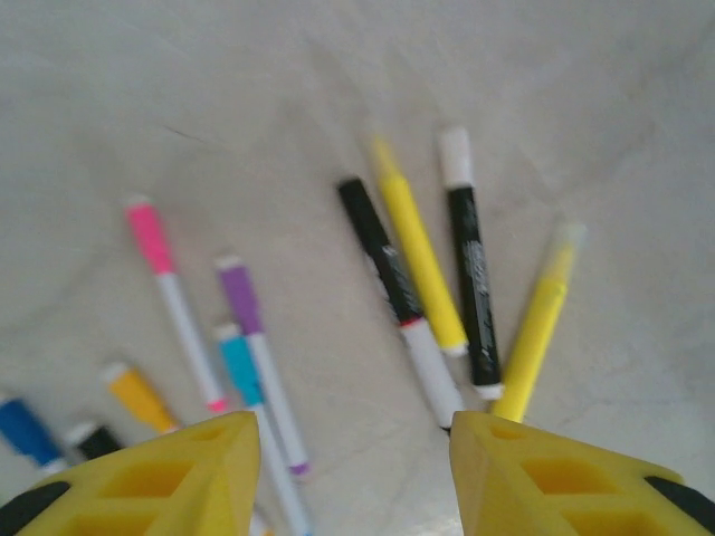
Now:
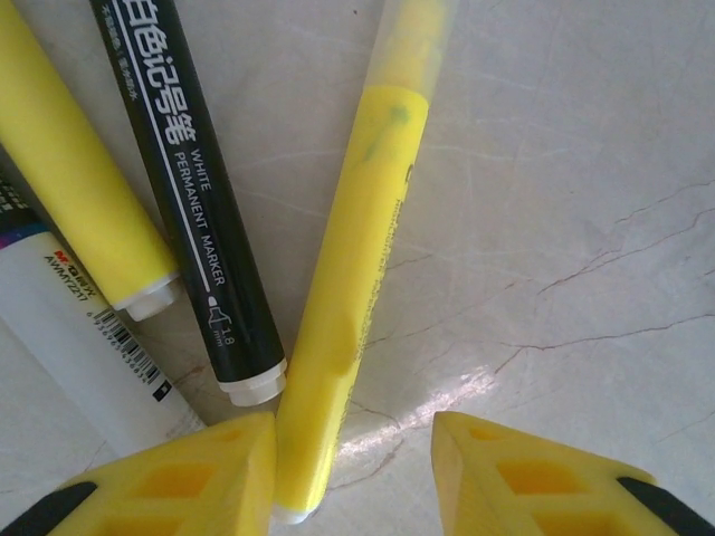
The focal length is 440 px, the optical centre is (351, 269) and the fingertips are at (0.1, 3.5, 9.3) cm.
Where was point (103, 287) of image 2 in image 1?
[444, 342]
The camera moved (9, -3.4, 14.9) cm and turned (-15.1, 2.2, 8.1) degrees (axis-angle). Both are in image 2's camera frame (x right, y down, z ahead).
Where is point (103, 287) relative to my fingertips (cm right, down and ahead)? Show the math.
Same point in image 1: (444, 342)
Lens distortion: small
Corrected for the turn = (444, 342) rotated by (15.1, -2.2, -8.1) degrees = (427, 213)
Shift in x = 427 - 103 = 324 px
Pixels from centre = 427 - 351 = 76 px
Depth = (focal length × move right - pixels from centre × move ahead) / shift = (440 × 9 - 76 × 14.9) / 324 = (3960 - 1132.4) / 324 = 2827.6 / 324 = 8.7 cm
Right of the camera = (x - centre x) × depth / focal length = (103 - 351) × 8.7 / 440 = -4.9 cm
Down from the camera = (y - centre y) × depth / focal length = (287 - 269) × 8.7 / 440 = 0.4 cm
Offset = (right, down, depth) - fingertips = (-4.9, 0.4, 8.7) - (0.1, 3.5, 9.3) = (-5.0, -3.1, -0.6) cm
Would the fingertips close on that exact spot? no
